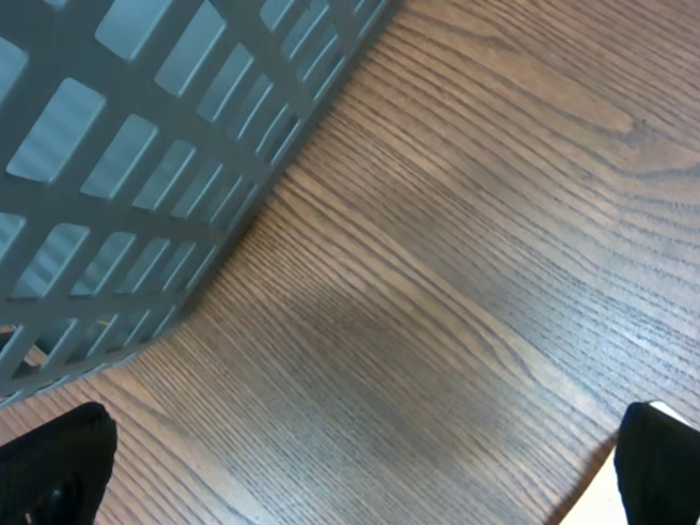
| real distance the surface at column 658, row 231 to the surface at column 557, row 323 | 67 mm. |
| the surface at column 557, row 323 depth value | 237 mm. |
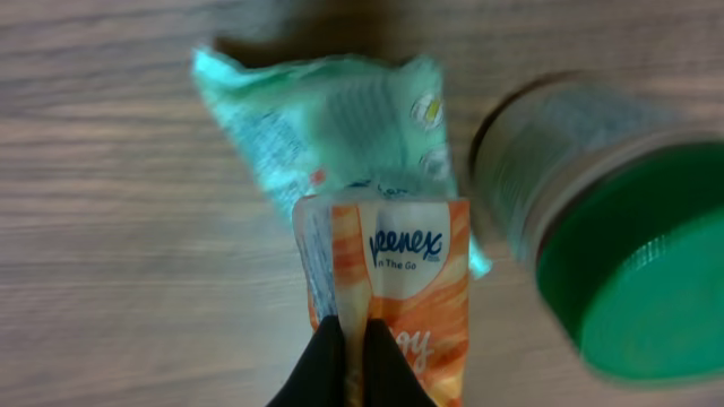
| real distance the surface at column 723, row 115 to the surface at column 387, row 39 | 145 mm. |
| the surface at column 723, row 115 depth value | 151 mm. |
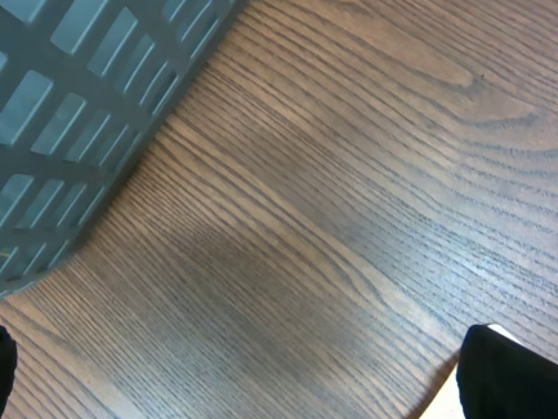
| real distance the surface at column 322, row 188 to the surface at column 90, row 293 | 164 mm. |
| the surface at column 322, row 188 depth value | 257 mm. |
